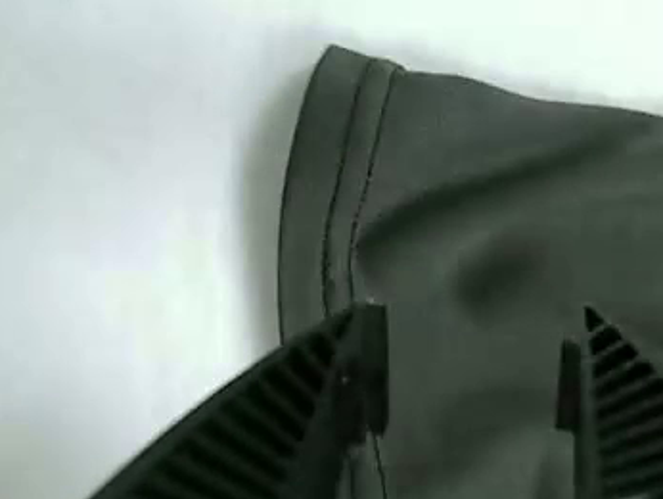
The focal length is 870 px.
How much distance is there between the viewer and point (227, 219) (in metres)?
0.20

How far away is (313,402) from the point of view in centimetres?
11.1

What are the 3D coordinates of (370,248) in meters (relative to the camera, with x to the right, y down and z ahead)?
(0.009, 0.000, 0.196)

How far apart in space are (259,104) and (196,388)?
0.223 feet

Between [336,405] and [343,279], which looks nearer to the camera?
[336,405]

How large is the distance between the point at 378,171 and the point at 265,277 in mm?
36

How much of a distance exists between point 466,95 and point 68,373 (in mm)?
112

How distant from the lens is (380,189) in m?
0.19

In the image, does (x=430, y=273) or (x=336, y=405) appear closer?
(x=336, y=405)

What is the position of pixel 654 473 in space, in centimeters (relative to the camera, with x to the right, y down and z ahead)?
(3.4, 2.4, 9.2)

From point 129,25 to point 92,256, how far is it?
5.3cm

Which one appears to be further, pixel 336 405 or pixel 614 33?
pixel 614 33

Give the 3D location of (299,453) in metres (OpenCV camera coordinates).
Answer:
(-0.003, 0.023, 0.102)

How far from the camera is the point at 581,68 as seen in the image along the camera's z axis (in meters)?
0.19

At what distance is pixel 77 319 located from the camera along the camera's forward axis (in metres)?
0.21

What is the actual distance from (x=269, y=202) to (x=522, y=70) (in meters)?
0.07

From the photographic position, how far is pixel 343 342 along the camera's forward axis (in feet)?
0.40

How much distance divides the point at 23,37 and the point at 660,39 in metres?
0.14

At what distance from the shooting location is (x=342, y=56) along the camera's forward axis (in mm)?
194

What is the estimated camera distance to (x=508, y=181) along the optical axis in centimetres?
19.5

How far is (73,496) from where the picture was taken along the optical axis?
21.6 centimetres
